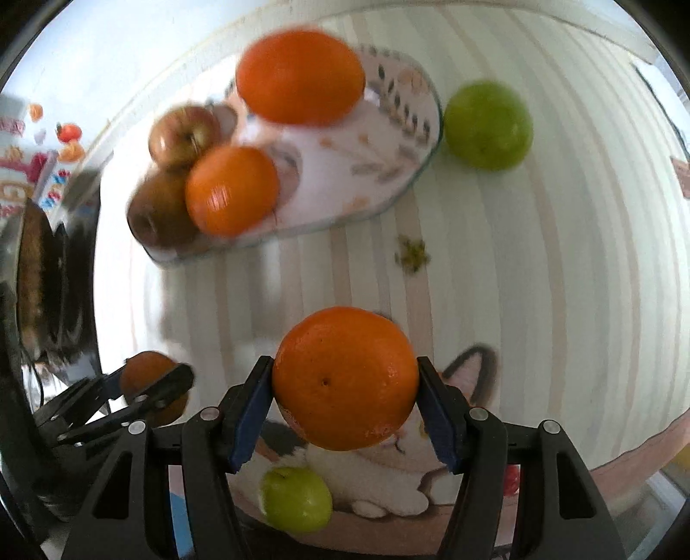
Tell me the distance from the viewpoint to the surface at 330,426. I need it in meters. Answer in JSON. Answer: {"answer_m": 0.087}
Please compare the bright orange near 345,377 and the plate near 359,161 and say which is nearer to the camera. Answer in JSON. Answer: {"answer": "bright orange"}
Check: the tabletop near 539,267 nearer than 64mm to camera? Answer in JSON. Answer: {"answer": false}
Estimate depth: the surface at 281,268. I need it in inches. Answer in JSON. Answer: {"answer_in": 7.0}
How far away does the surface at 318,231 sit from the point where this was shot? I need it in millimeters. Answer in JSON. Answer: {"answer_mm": 170}
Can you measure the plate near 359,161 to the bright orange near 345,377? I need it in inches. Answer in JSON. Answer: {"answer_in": 5.1}
